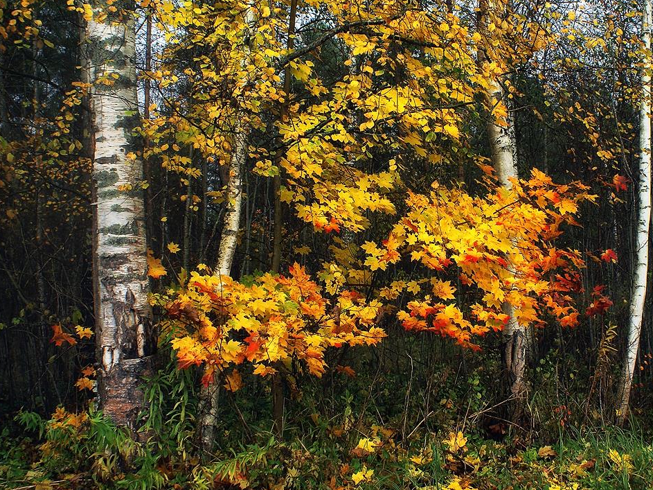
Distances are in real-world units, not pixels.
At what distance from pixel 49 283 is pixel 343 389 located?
388cm

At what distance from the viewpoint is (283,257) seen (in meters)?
7.03

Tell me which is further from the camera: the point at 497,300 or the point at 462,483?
the point at 497,300

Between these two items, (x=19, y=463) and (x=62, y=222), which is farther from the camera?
(x=62, y=222)

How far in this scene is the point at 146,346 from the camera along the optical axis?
13.5ft

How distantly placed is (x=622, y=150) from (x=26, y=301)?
7.08 meters

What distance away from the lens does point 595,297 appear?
21.7ft

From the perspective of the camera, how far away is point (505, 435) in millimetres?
5123

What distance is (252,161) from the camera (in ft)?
23.1

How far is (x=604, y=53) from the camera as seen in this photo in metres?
6.72

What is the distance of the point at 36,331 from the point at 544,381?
6.45 m

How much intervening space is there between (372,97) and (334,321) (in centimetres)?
207

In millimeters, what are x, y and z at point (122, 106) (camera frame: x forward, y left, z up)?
(4096, 1617, 1102)

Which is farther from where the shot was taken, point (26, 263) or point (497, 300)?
point (26, 263)

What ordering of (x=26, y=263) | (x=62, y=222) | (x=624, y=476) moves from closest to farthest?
1. (x=624, y=476)
2. (x=26, y=263)
3. (x=62, y=222)

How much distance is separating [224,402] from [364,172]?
2925 mm

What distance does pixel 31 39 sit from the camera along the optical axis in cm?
857

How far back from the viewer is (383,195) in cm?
553

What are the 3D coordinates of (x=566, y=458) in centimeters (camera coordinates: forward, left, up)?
(430, -209, -186)

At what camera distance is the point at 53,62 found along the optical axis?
933 cm

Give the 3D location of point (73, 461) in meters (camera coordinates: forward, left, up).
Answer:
(3.79, 1.86, -1.60)

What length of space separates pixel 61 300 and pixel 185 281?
2894 millimetres

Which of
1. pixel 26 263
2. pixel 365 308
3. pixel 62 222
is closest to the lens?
pixel 365 308
